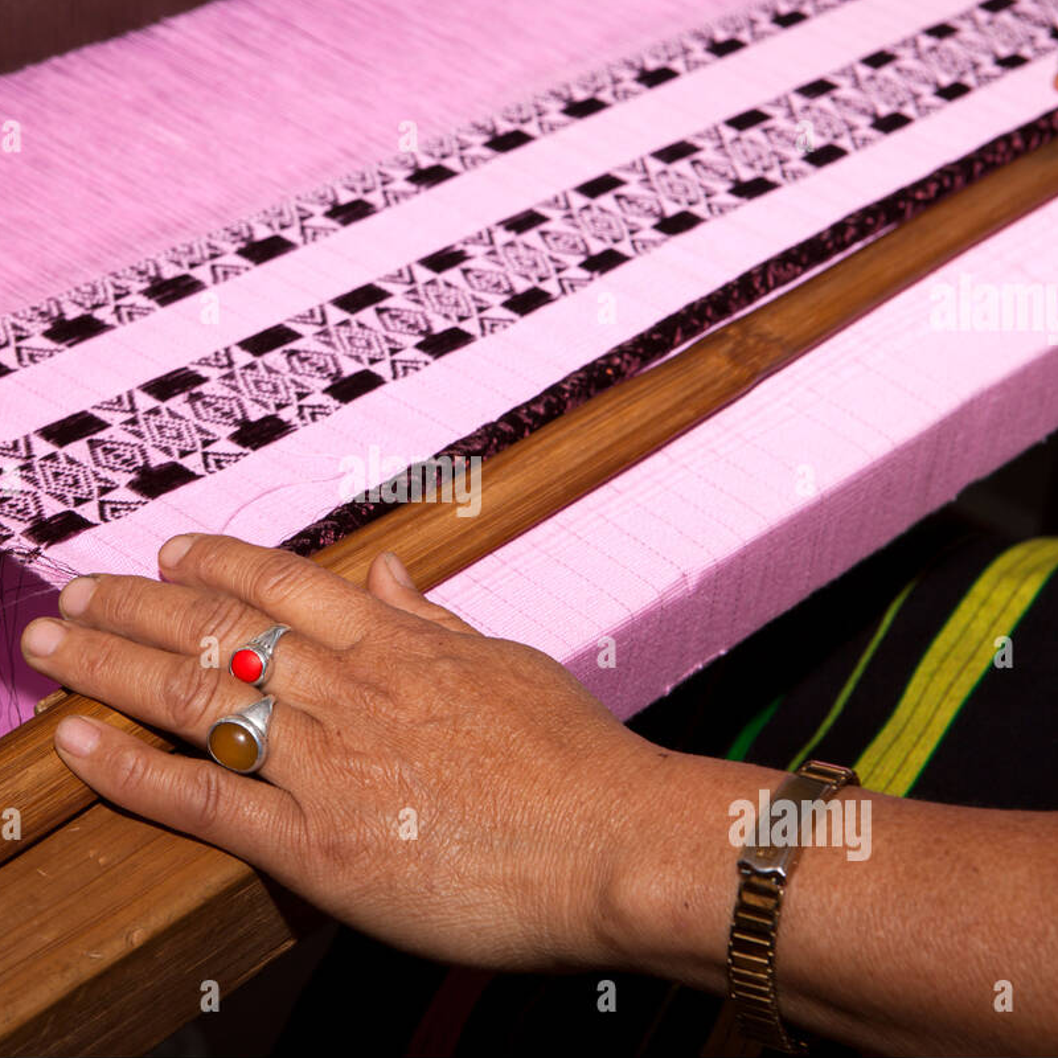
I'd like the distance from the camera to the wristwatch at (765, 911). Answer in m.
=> 0.651 m.
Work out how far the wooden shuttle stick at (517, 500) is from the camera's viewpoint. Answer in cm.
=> 75.0 cm.
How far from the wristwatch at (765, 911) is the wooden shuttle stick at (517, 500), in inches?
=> 6.1 in.
